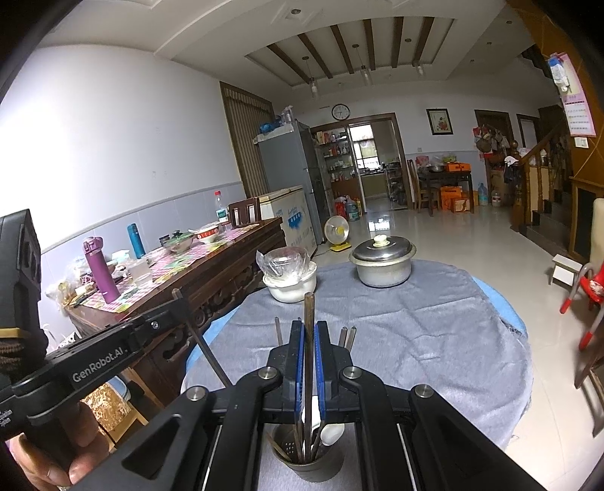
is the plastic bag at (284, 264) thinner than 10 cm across No
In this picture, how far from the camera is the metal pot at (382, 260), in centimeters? 65.6 cm
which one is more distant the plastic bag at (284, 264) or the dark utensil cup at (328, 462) The plastic bag
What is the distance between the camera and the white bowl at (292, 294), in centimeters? 72.1 cm
